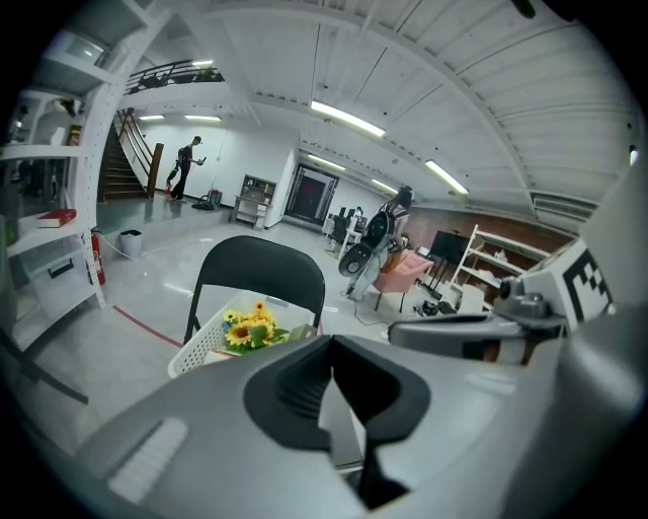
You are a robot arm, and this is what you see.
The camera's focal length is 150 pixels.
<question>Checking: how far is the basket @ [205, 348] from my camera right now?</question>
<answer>0.29 meters</answer>
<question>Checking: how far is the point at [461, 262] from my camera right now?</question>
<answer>2.75 meters</answer>
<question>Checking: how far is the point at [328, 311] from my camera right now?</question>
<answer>1.60 meters</answer>
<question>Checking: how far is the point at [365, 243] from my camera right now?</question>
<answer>1.67 meters</answer>
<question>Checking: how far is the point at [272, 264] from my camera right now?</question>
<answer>0.51 meters</answer>
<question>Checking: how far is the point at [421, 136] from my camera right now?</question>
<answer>2.02 meters</answer>
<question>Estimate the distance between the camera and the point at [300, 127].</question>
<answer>3.15 meters</answer>
